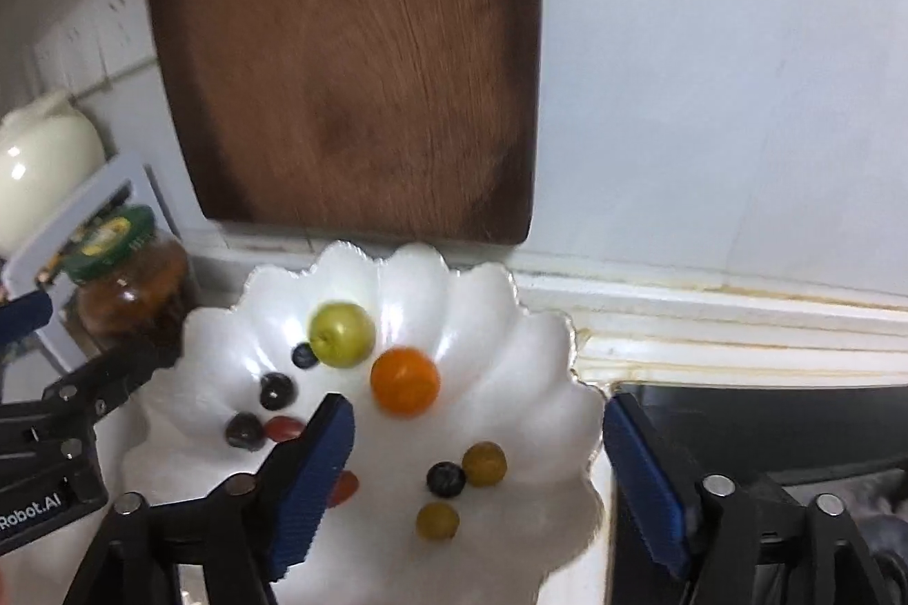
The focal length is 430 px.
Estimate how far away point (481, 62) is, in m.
0.193
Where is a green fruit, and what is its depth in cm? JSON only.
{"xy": [339, 332], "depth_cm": 27.7}
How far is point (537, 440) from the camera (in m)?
0.234
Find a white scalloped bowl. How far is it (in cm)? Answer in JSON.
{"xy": [377, 599], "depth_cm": 17.4}
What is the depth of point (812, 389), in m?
0.256
